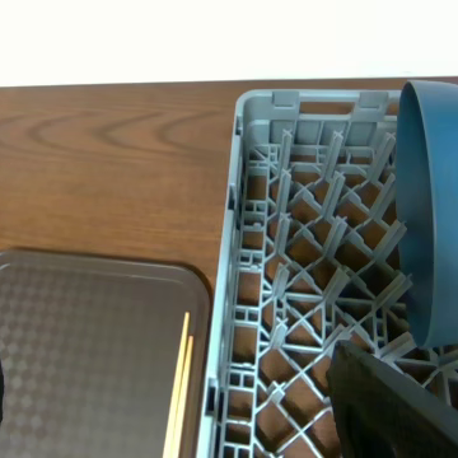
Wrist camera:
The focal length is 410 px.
Q1. What advance is still needed to bring the fingertips level with the blue plate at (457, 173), in centimeters?
A1. approx. 15.0 cm

Q2. Left or right: which way must the jaws travel to line up with the blue plate?
A2. right

Q3. wrist cam: the blue plate above or below the jaws' center line, how far
Use centimeters.
A3. 0.3 cm up

